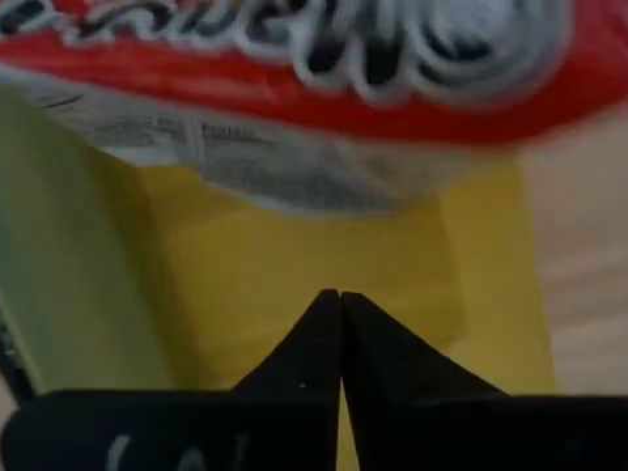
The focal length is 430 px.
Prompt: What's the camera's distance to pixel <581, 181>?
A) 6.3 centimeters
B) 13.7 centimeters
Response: B)

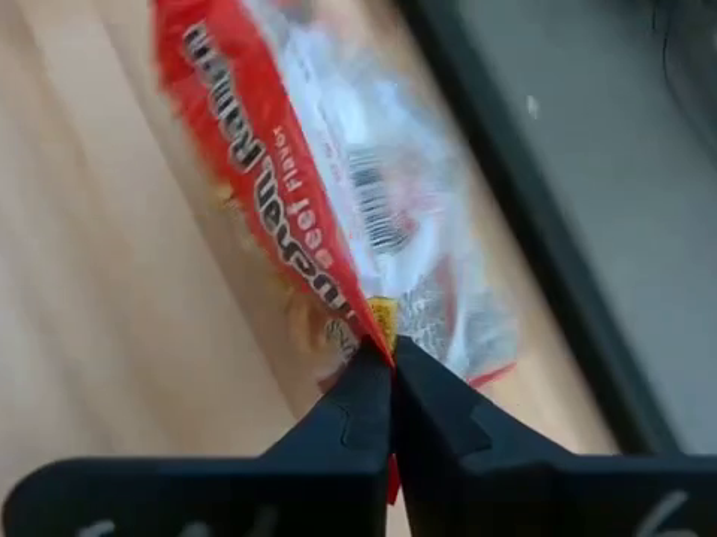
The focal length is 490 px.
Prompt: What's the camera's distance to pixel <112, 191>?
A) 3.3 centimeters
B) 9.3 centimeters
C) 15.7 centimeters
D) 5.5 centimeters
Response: C)

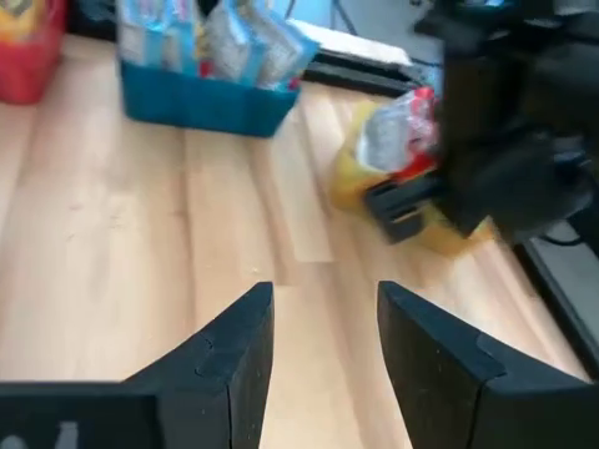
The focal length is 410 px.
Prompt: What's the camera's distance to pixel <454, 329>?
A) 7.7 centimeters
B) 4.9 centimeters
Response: A)

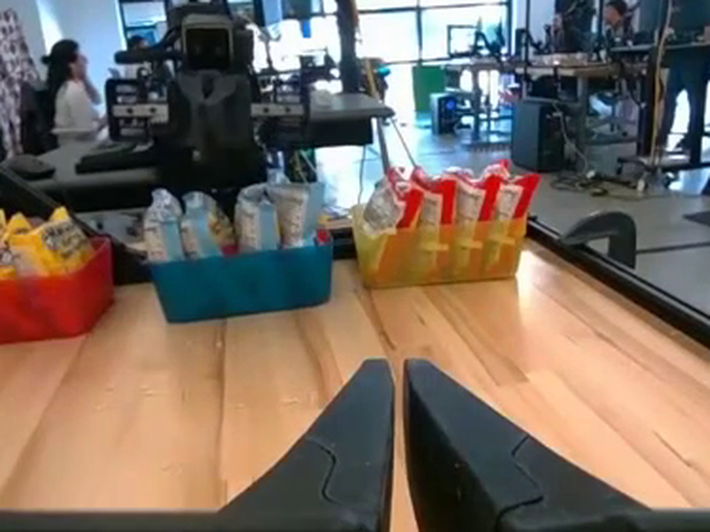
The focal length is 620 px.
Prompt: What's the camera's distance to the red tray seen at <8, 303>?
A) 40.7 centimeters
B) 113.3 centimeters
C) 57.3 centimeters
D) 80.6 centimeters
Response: C)

